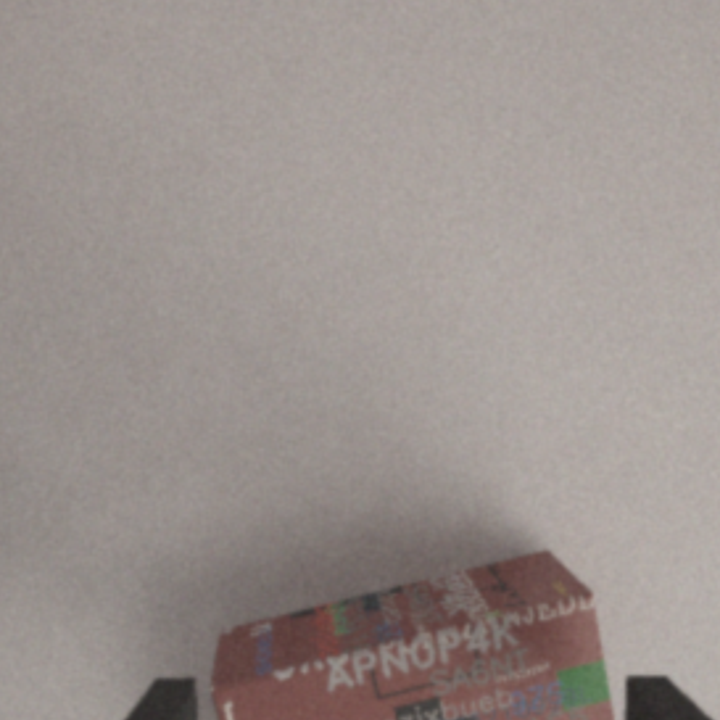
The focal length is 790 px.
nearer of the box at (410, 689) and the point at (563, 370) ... The box at (410, 689).
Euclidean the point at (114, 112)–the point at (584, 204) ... 4 in.
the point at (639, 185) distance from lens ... 7 in.
